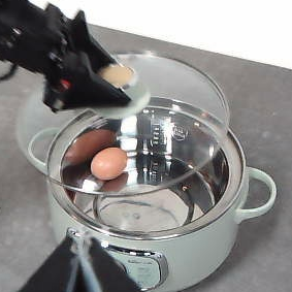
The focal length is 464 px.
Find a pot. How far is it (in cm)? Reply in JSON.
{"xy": [200, 240], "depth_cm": 50.0}
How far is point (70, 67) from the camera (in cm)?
45.2
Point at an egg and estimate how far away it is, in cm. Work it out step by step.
Pixel: (107, 163)
Endpoints: (95, 178), (122, 150)
Size in the image = sqrt((122 - 95)^2 + (178 - 150)^2) = 39 px
Real size: about 5.3 cm
Depth = focal length * real size / size in the image = 464 * 5.3 / 39 = 63.1 cm
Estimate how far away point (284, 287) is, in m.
0.569
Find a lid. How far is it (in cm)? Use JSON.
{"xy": [169, 131], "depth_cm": 62.0}
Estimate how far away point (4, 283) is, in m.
0.608
